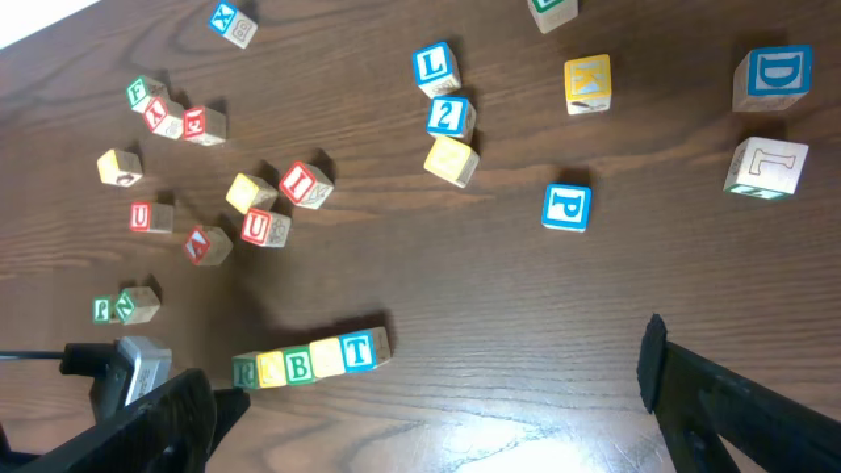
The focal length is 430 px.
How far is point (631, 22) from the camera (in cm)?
31.9
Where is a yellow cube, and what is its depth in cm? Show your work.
Position in the image: (451, 163)
Opposite edges: (431, 149), (473, 171)
Size in the image = √((473 − 431)² + (171 − 149)²) = 47 px
Physical size ≈ 3.8 cm
Depth = focal length × physical size / size in the image = 430 × 3.8 / 47 = 34.8 cm
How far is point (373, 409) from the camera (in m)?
0.374
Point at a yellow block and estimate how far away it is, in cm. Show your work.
Position in the image: (325, 348)
Opposite edges: (323, 340), (330, 375)
Size in the image = √((330 − 323)² + (375 − 340)²) = 36 px
Physical size ≈ 3.0 cm
Depth = focal length × physical size / size in the image = 430 × 3.0 / 36 = 35.8 cm
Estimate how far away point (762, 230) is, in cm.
28.0
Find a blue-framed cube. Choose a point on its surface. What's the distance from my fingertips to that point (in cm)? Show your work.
Where the fingertips would meet: at (415, 391), depth ≈ 9.5 cm
Blue-framed cube: at (568, 201), depth ≈ 29.8 cm
Forward = object depth − fingertip depth = 29.8 − 9.5 = 20.3 cm
Right of the fingertips ≈ 10.6 cm
Down from the fingertips ≈ -5.8 cm
Total distance = √(forward² + right² + down²) = √(20.3² + 10.6² + (-5.8)²) = 23.6 cm
